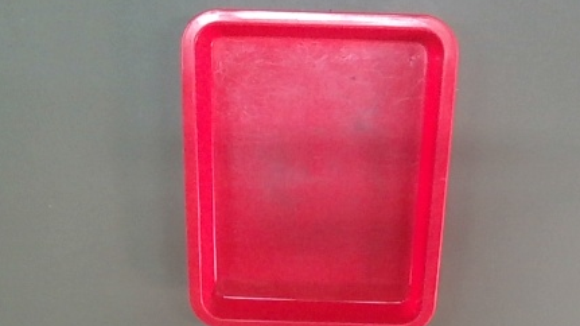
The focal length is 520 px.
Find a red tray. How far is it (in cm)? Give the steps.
Pixel: (322, 171)
Opposite edges: (185, 168), (447, 176)
Apparent span = sqrt((447 - 185)**2 + (176 - 168)**2) = 262 px
True span ~ 26.5 cm
Depth = focal length * true span / apparent span = 520 * 26.5 / 262 = 52.6 cm
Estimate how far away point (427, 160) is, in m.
0.536
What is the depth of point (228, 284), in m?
0.587
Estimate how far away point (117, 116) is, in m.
0.542
